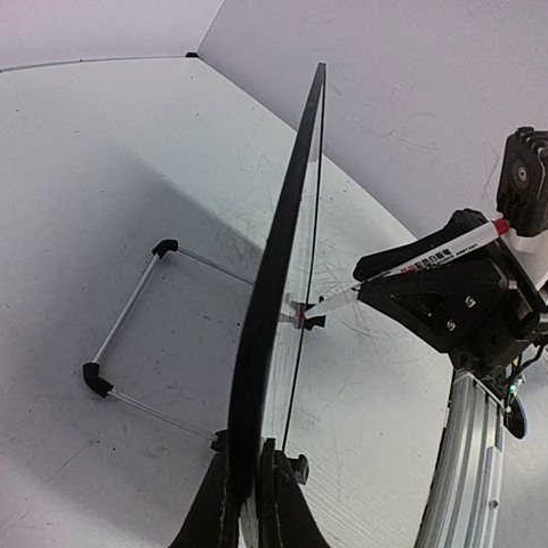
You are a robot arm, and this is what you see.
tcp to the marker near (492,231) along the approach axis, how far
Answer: 0.110 metres
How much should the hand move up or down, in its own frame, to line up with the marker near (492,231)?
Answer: up 0.026 metres
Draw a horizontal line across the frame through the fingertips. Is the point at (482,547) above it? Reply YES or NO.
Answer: NO
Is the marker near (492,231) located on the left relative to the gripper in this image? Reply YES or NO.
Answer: NO
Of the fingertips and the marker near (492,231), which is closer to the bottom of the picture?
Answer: the fingertips
